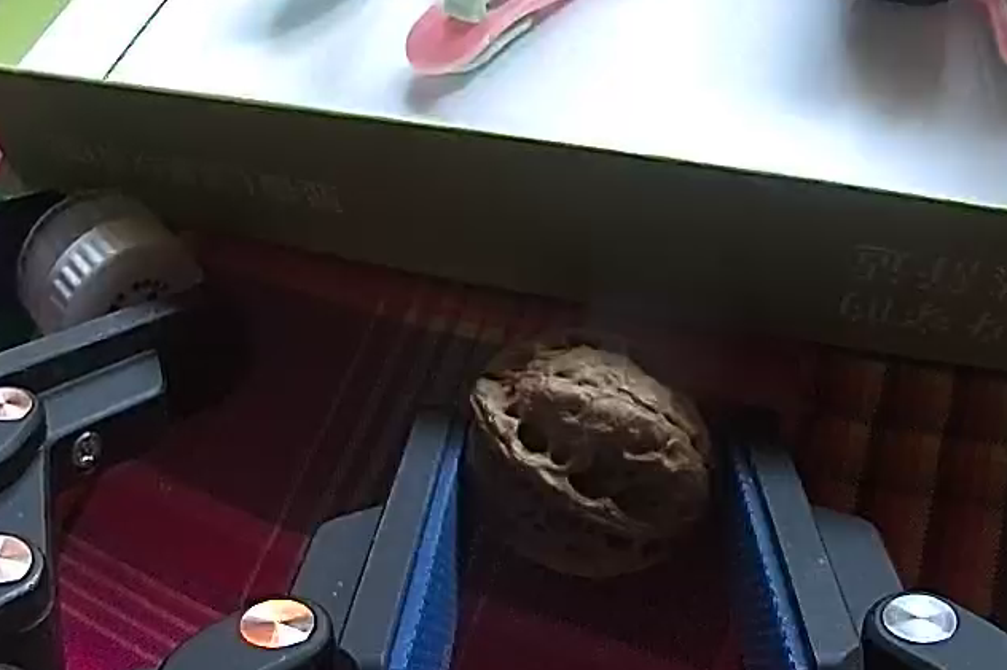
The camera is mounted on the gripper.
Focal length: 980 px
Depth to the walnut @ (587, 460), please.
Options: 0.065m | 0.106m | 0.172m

0.106m

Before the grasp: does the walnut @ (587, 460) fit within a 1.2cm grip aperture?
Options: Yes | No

No

